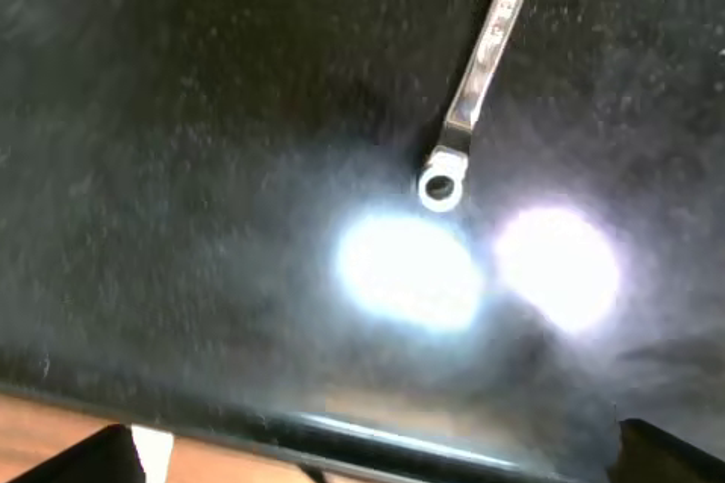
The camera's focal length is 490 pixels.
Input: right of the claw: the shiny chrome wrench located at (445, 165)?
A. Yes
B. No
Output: A.
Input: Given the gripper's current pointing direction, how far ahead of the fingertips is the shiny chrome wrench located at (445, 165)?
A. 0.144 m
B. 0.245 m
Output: A.
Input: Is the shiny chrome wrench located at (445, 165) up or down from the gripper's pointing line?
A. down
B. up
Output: B.
